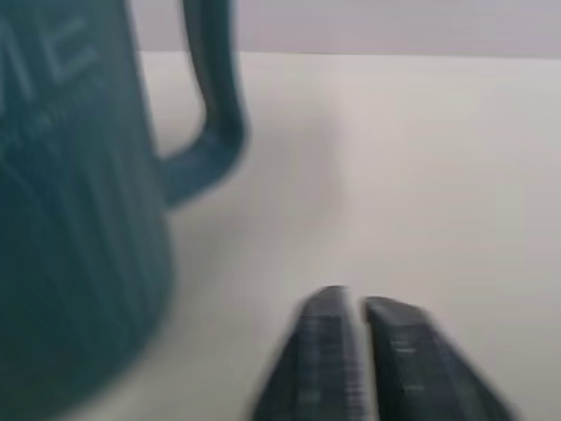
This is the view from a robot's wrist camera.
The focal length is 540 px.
What is the distance between the camera and the surface at [425, 336]? 7.5 cm.
What is the distance between the camera and the surface at [209, 139]? 12.9 cm.
What is the distance between the camera and the surface at [341, 149]? 16.7 cm.
What is the distance between the camera and the surface at [110, 374]? 11.1 cm.
